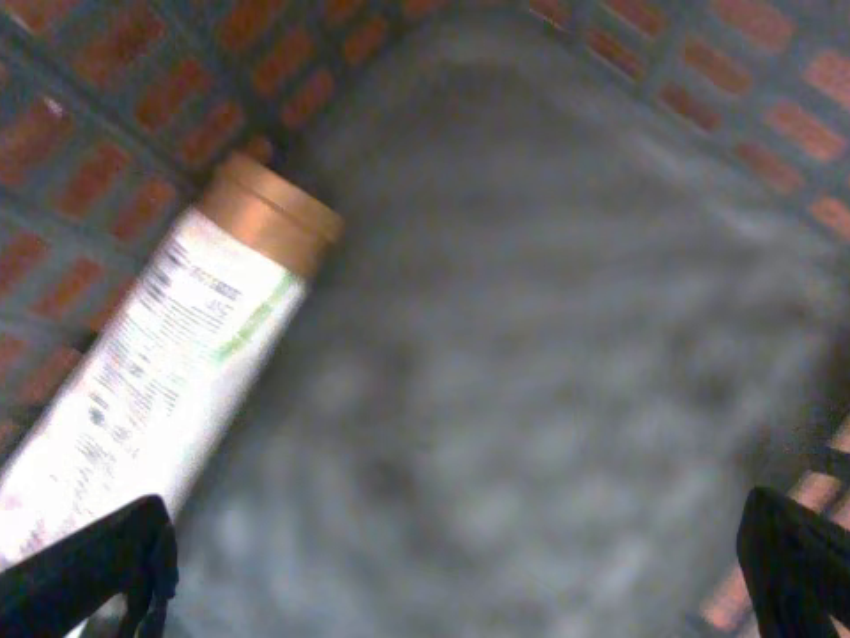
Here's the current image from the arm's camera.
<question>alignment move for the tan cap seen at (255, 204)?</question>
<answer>Shift 7.5 centimeters to the left and 1.8 centimeters up.</answer>
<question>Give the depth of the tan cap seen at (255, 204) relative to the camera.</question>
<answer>Its depth is about 21.1 centimeters.</answer>
